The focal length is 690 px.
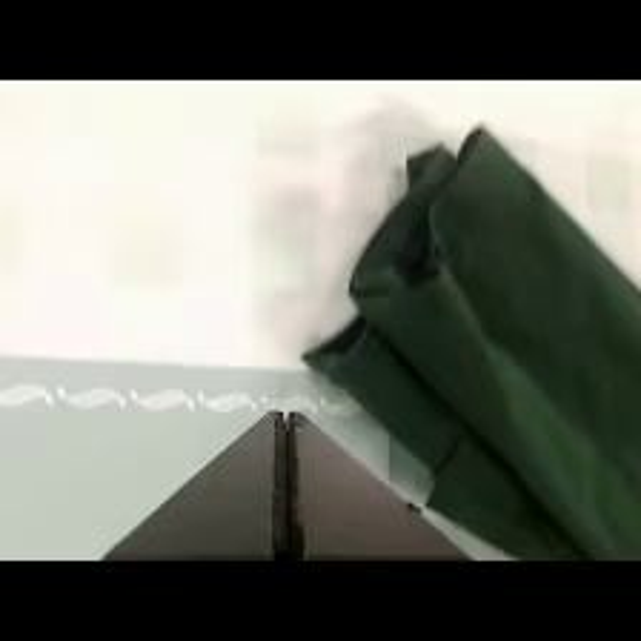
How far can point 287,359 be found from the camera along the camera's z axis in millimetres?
374

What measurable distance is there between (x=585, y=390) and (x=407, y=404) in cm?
10.2

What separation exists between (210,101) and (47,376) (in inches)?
6.72

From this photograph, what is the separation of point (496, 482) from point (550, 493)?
0.030m

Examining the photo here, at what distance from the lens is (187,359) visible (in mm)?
356

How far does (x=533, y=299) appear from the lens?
0.381 meters

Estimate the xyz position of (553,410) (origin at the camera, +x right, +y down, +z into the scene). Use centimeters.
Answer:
(13.9, 4.3, 37.5)

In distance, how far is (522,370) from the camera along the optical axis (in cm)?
37.2

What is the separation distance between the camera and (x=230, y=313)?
14.42 inches

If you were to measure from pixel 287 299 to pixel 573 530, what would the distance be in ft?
0.661

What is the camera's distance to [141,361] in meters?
0.348

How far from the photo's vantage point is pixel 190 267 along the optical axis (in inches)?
14.24

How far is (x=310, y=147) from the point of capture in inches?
15.44

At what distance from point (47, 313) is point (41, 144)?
0.281 feet

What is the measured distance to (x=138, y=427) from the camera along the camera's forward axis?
1.127 ft

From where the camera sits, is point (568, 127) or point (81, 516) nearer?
point (81, 516)

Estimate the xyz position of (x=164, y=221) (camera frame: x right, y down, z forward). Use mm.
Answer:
(-70, -58, 360)

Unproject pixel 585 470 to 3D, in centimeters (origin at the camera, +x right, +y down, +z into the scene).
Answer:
(15.7, 7.6, 37.7)
